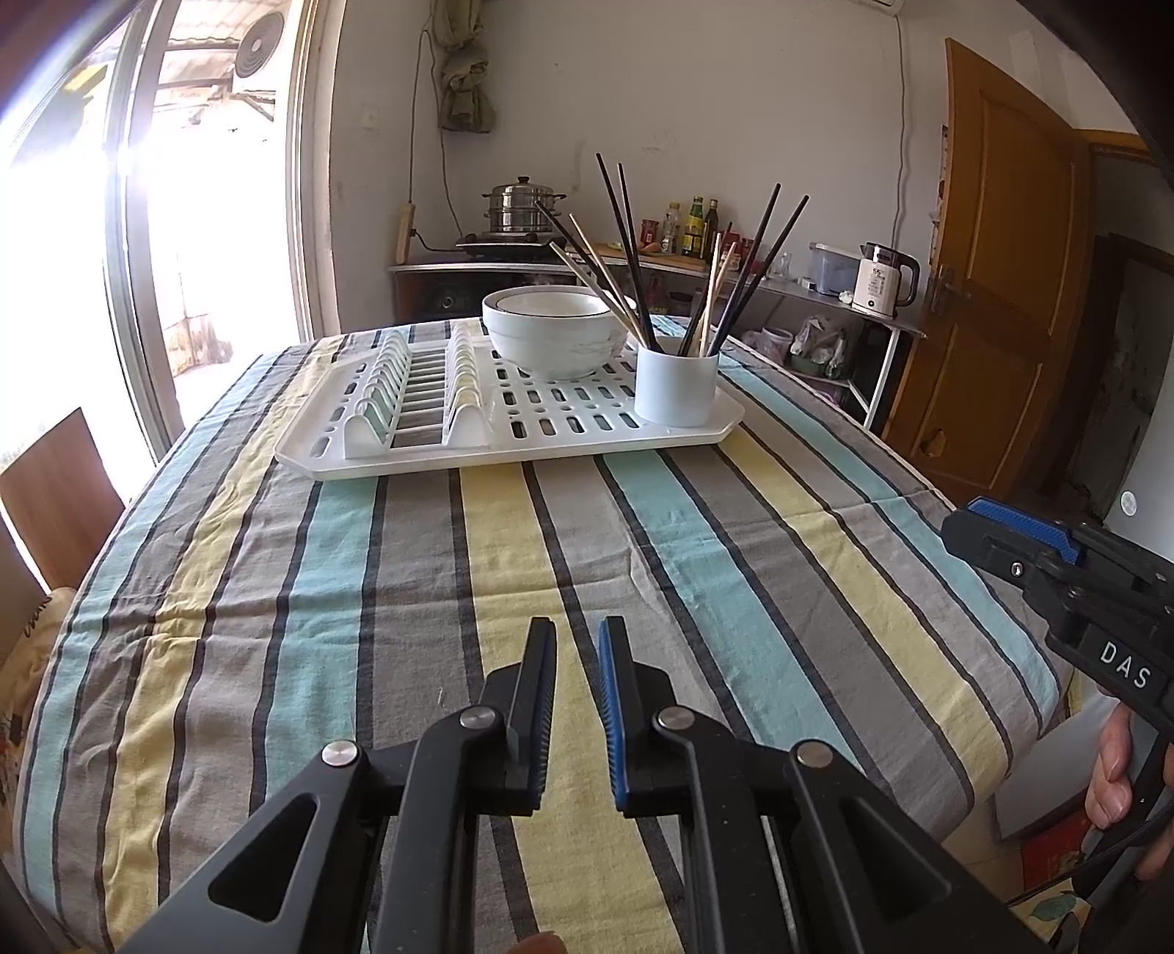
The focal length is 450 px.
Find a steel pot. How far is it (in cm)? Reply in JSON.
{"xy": [515, 213], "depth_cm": 130.8}
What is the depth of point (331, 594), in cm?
21.2
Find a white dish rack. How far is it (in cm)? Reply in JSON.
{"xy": [430, 405], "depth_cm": 38.0}
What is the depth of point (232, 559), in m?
0.222
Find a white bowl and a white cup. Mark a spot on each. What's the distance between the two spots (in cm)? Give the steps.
White bowl: at (556, 332), depth ≈ 37.5 cm
White cup: at (674, 389), depth ≈ 33.9 cm
Gap in the image plane ≈ 11.3 cm
Depth gap = 37.5 - 33.9 = 3.6 cm
Straight-line distance = √(gap in the image plane² + depth gap²) = √(11.3² + 3.6²) = 11.9 cm
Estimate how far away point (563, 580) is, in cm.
23.6
